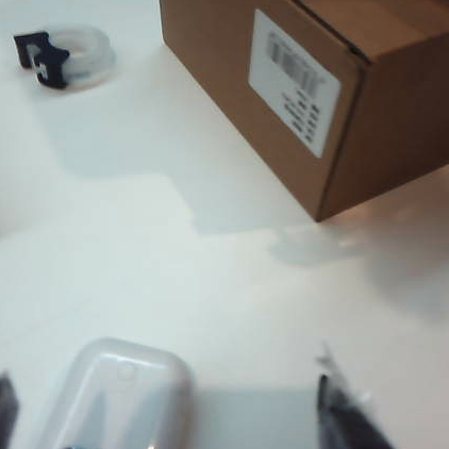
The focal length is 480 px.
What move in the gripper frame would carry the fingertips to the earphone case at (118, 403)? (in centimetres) 2.1 cm to the left, 5.4 cm down, 4.1 cm forward
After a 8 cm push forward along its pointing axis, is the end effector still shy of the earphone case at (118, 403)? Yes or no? No
